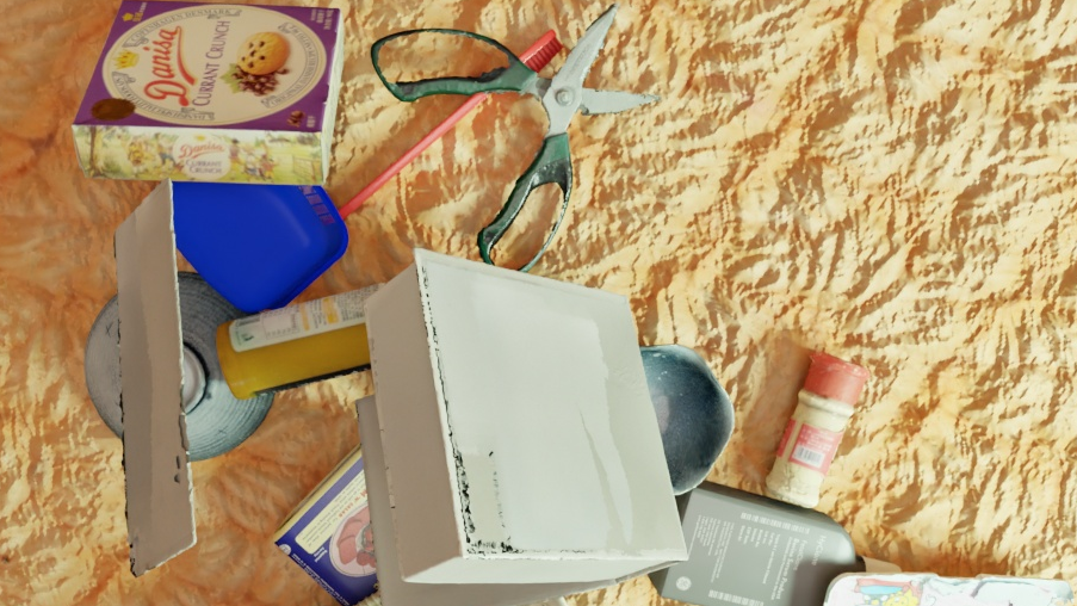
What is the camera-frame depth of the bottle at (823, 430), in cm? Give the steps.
Edges: (841, 359), (788, 502)
Actual span across the line of sight: about 10.9 cm
Span in the image = sqrt((841 - 788)^2 + (502 - 359)^2) = 153 px
Focal length: about 1090 px
Depth = focal length * actual span / span in the image = 1090 * 10.9 / 153 = 77.7 cm
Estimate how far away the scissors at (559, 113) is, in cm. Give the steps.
Edges: (395, 33), (528, 271)
Actual span across the line of sight: about 18.5 cm
Span in the image = sqrt((528 - 395)^2 + (271 - 33)^2) = 273 px
Depth = focal length * actual span / span in the image = 1090 * 18.5 / 273 = 73.9 cm
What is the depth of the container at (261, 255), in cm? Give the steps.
Edges: (175, 245), (348, 245)
Actual span across the line of sight: about 11.5 cm
Span in the image = 348 - 175 = 173 px
Depth = focal length * actual span / span in the image = 1090 * 11.5 / 173 = 72.5 cm
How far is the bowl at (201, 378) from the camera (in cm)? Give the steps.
Edges: (179, 271), (244, 441)
Actual span across the line of sight: about 12.4 cm
Span in the image = sqrt((244 - 179)^2 + (441 - 271)^2) = 182 px
Depth = focal length * actual span / span in the image = 1090 * 12.4 / 182 = 74.3 cm
